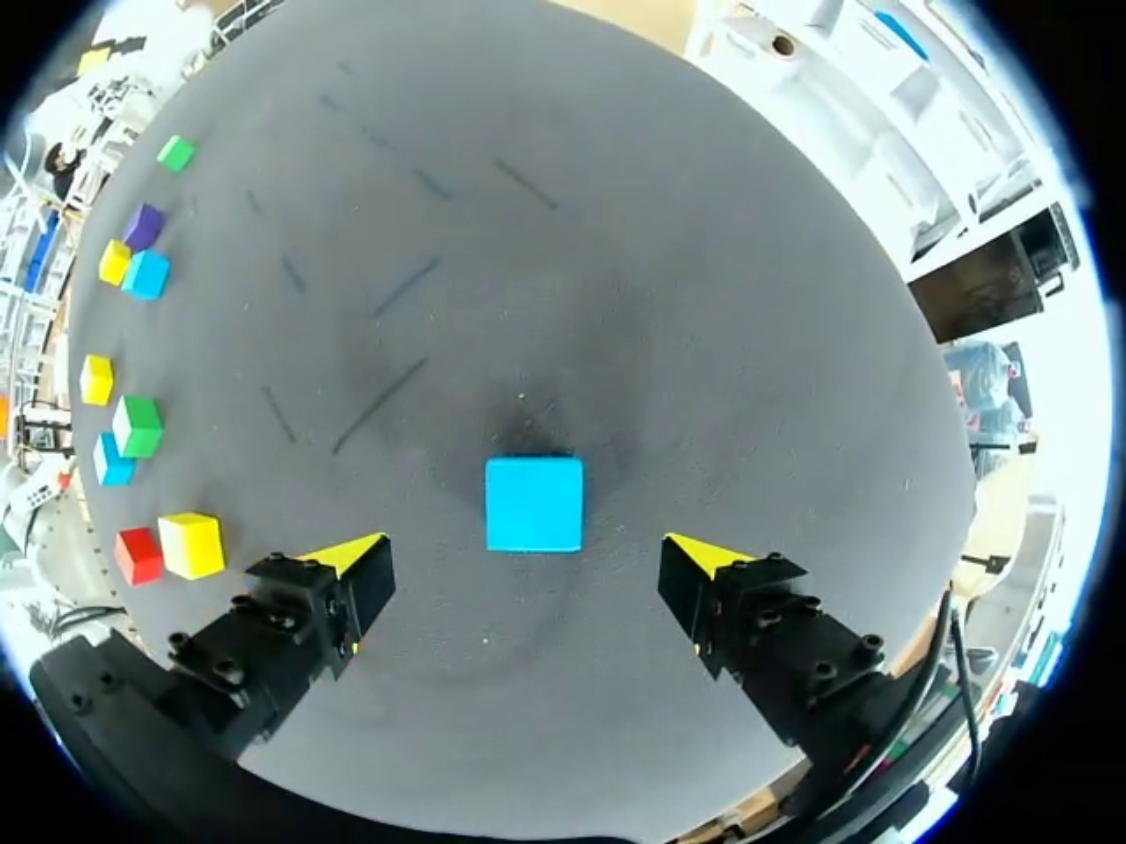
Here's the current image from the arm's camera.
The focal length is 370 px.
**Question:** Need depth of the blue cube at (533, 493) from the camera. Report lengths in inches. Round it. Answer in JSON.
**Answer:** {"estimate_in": 4}

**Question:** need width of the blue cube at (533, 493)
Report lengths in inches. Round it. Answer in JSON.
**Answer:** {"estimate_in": 1}

